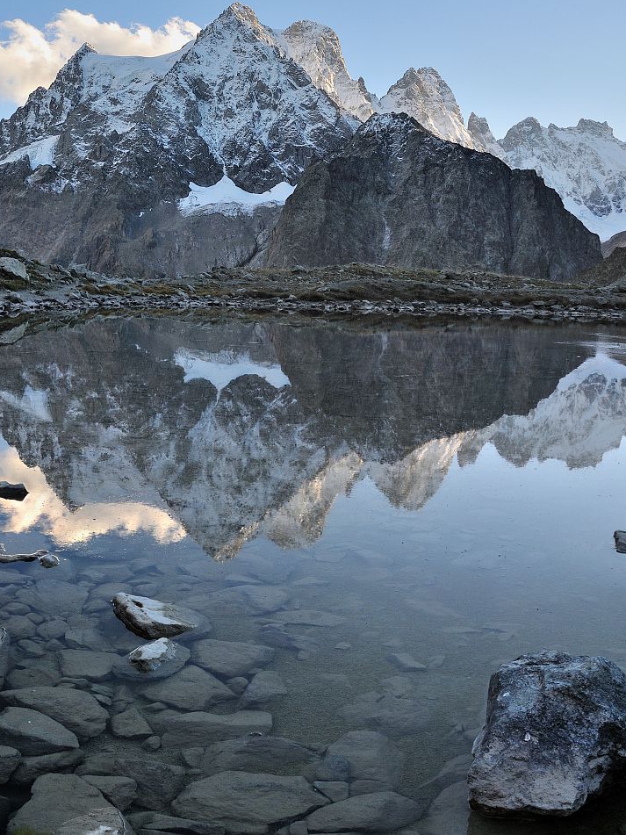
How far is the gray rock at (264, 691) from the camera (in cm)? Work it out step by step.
Opposite edges: (242, 693), (287, 693)
Physical span ≈ 27.4 cm
Span in the image = 287 - 242 = 45 px
Focal length ≈ 730 px
Depth = focal length × physical span / span in the image = 730 × 27.4 / 45 = 444.5 cm
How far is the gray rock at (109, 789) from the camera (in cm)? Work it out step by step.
Opposite edges: (85, 775), (126, 810)
Physical span ≈ 26.7 cm
Span in the image = √((126 - 85)² + (810 - 775)²) = 54 px
Depth = focal length × physical span / span in the image = 730 × 26.7 / 54 = 360.9 cm
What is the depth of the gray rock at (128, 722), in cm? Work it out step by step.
Opposite edges: (110, 728), (151, 728)
Physical span ≈ 22.9 cm
Span in the image = 151 - 110 = 41 px
Depth = focal length × physical span / span in the image = 730 × 22.9 / 41 = 407.7 cm
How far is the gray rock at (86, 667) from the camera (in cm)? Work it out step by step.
Opposite edges: (59, 653), (120, 658)
Physical span ≈ 39.3 cm
Span in the image = √((120 - 59)² + (658 - 653)²) = 61 px
Depth = focal length × physical span / span in the image = 730 × 39.3 / 61 = 470.3 cm
